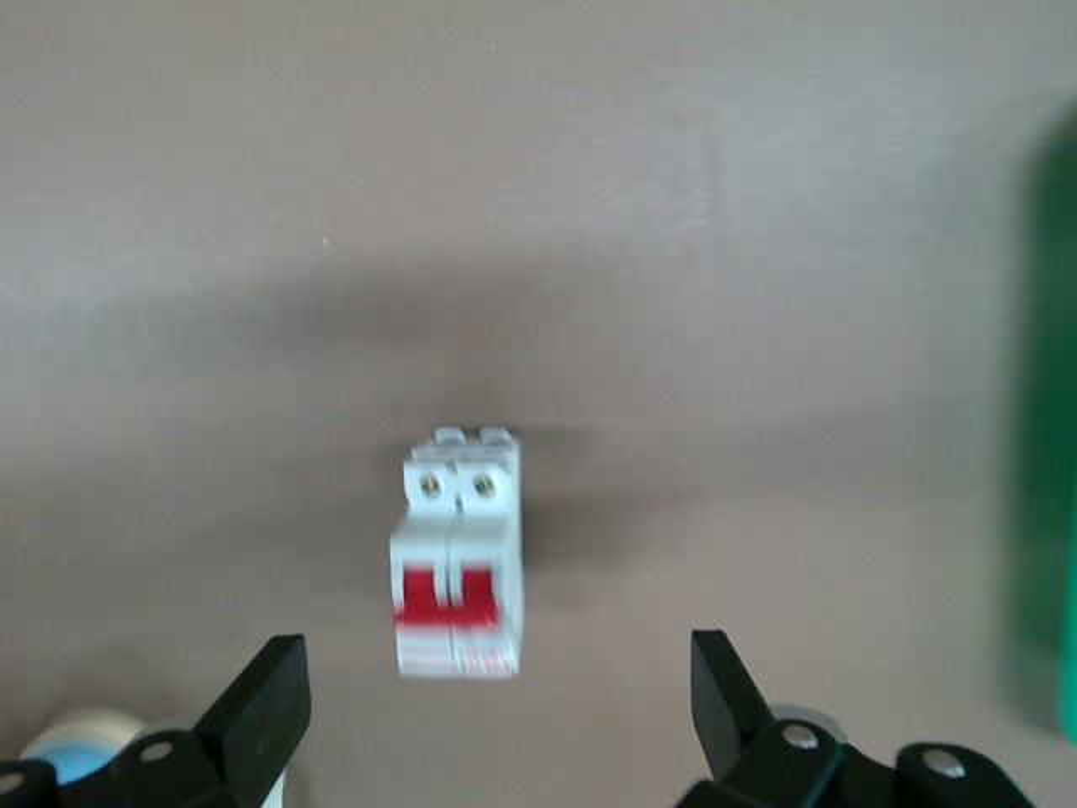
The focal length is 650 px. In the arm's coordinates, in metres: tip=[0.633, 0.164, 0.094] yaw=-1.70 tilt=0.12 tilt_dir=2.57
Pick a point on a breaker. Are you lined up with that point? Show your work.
Breaker: pixel (455, 547)
Spot straight below the gripper: (511, 578)
Gap right in the picture ≈ -0.016 m
Gap up in the picture ≈ 0.010 m
Picture right, in the arm's axes = (cos(yaw), sin(yaw)) = (cos(-1.70), sin(-1.70)) = (-0.129, -0.992)
Picture up, in the arm's axes = (-sin(yaw), cos(yaw)) = (0.992, -0.129)
Move = gap right × picture right + gap up × picture up = -0.016 × (-0.129, -0.992) + 0.010 × (0.992, -0.129) = (0.012, 0.015) m
Goal = tip + move = (0.633, 0.164) + (0.012, 0.015) = (0.645, 0.179) m
Length of the move = √(0.012² + 0.015²) = 0.019 m
Lined up (within 0.02 m)? 0.019 < 0.02, so yes
